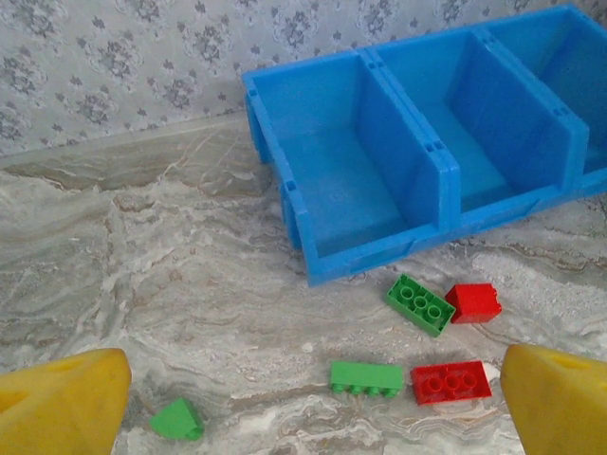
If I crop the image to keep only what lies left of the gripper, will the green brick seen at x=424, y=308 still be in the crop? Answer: no
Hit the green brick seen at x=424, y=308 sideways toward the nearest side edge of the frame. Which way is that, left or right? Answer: right
